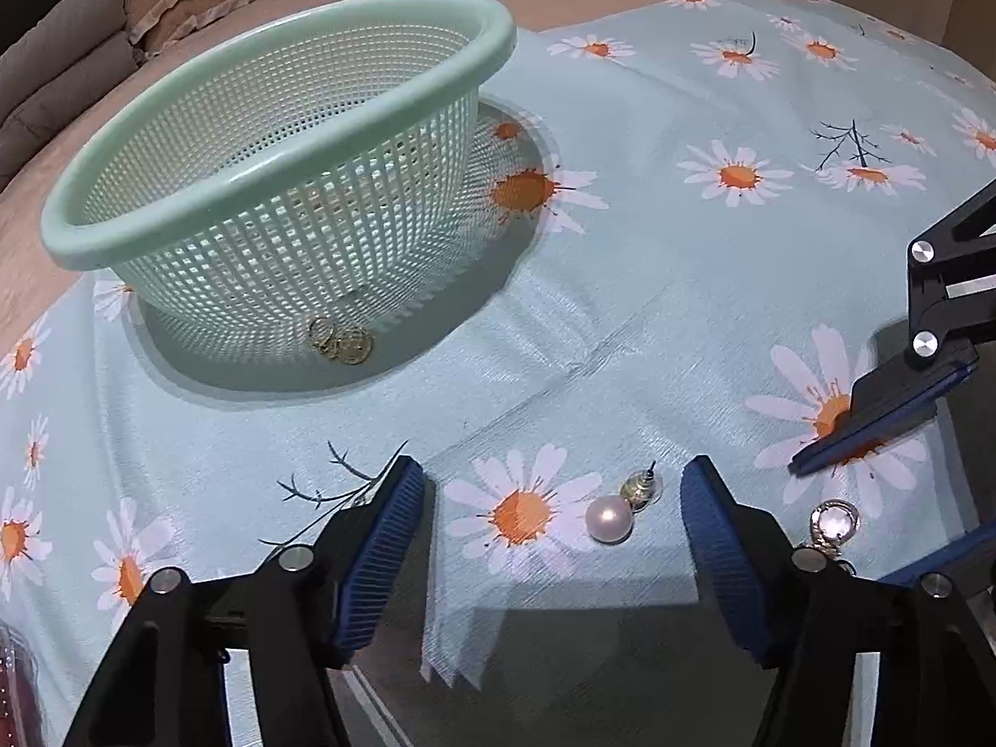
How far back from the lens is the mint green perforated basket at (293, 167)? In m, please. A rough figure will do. ~0.09 meters
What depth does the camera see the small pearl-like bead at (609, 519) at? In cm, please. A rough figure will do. ~11 centimeters
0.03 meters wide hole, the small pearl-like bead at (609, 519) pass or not yep
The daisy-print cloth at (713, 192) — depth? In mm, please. ~194 millimeters
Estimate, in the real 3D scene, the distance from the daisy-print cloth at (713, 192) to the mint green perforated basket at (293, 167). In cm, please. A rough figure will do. ~17 centimeters
